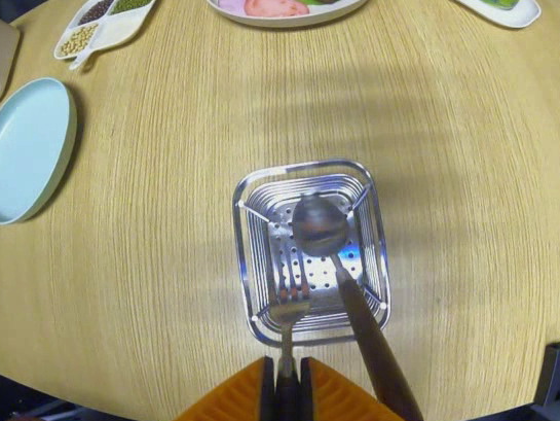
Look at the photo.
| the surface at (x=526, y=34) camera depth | 25.5cm. |
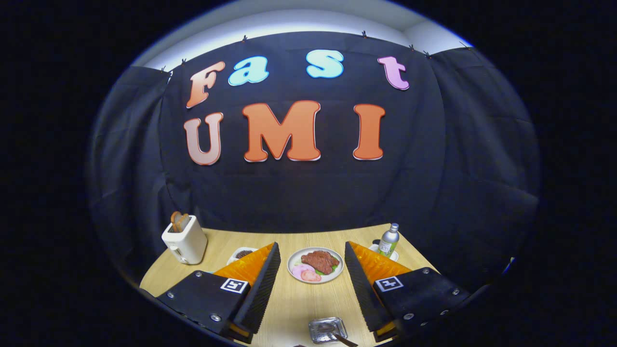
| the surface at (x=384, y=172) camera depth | 74.3cm. |
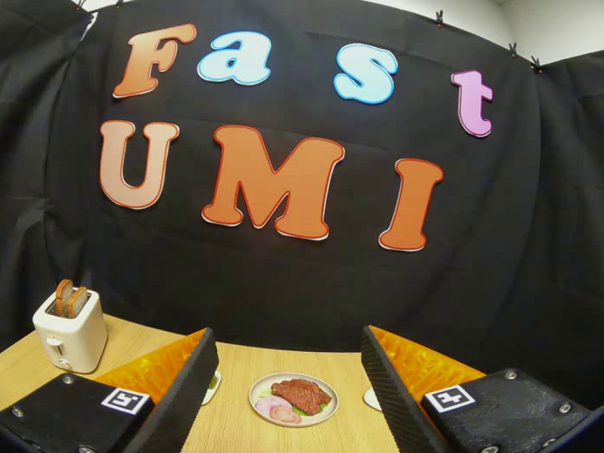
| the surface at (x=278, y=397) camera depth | 51.9cm. |
